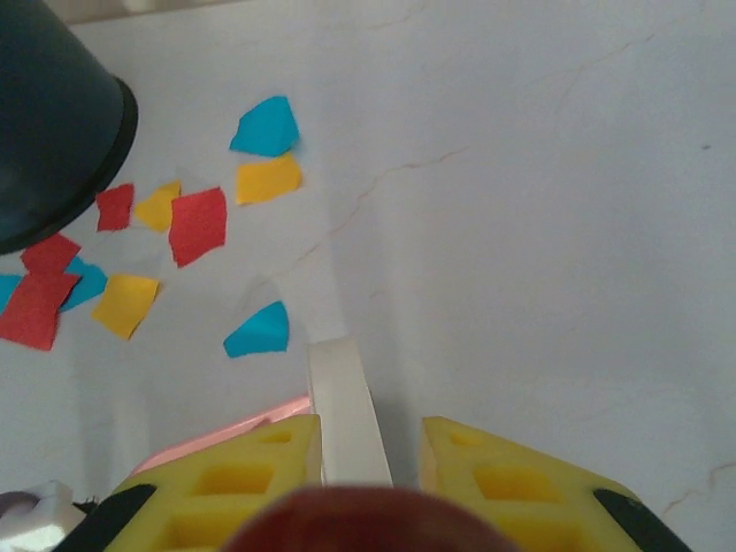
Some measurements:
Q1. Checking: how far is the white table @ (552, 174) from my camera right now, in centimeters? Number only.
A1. 30.8

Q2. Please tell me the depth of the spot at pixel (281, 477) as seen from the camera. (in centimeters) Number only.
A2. 6.7

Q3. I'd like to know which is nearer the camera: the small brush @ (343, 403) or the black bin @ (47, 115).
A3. small brush

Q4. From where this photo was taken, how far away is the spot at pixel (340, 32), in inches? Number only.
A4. 16.9

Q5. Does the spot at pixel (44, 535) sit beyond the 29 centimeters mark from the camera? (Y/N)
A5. N

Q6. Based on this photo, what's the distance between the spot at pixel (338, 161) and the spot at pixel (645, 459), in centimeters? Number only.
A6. 28.0

